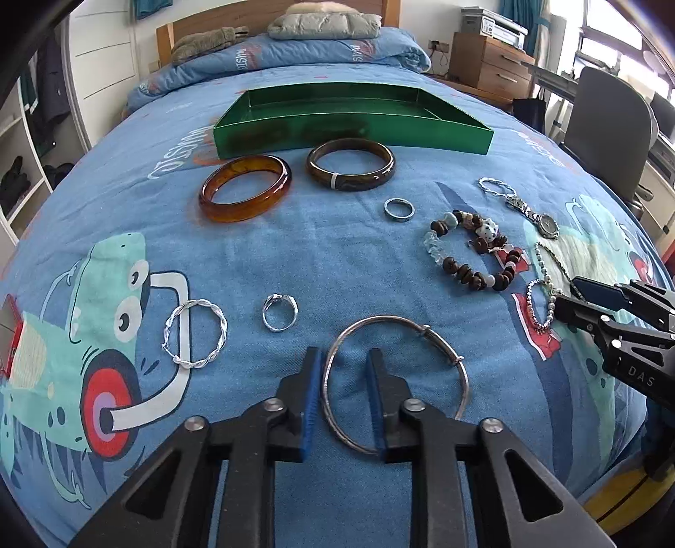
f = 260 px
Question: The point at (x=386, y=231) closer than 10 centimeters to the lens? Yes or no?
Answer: no

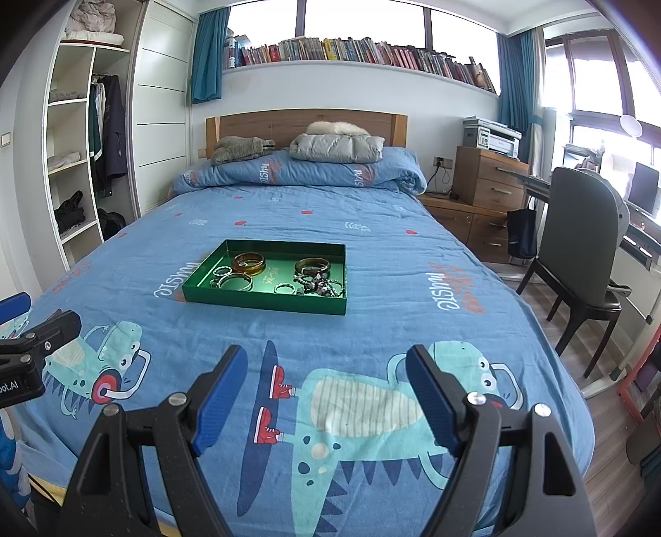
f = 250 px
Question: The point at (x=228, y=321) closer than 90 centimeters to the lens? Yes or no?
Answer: yes

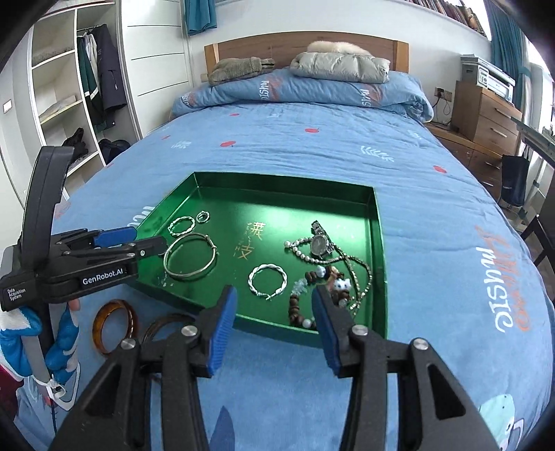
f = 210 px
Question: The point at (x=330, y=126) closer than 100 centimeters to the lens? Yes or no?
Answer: yes

